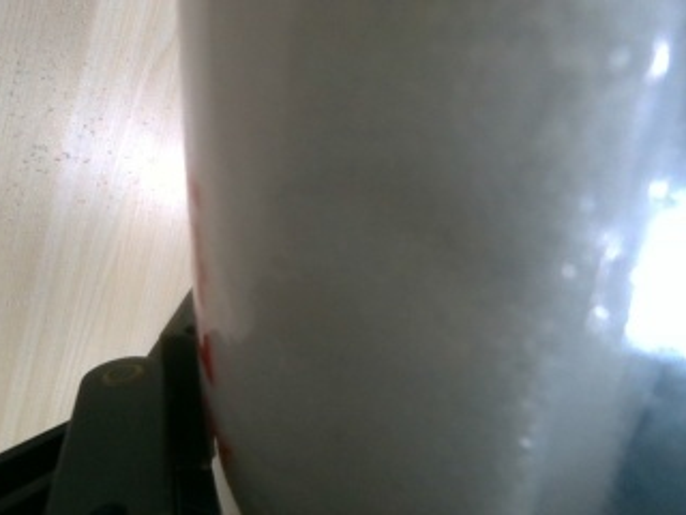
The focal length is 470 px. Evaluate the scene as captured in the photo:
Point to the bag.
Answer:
(425, 267)

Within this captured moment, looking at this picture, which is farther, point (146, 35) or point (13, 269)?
point (146, 35)

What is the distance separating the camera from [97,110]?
21.8cm

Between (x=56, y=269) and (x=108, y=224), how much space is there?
1.73 inches

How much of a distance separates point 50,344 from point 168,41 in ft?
0.596

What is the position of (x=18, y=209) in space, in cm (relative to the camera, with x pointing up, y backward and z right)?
(2.0, -18.3, -13.2)

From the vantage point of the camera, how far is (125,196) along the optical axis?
26.5cm

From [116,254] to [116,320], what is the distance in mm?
49

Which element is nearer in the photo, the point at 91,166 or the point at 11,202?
the point at 11,202

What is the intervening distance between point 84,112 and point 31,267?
0.244 feet

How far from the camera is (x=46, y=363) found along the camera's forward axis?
0.227m

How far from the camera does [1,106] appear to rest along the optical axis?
0.161m

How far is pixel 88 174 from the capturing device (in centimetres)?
22.4

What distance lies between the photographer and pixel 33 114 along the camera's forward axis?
0.178m

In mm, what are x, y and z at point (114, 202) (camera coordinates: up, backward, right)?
(31, -255, -128)

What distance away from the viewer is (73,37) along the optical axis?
0.622 feet

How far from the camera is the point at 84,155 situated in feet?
0.711
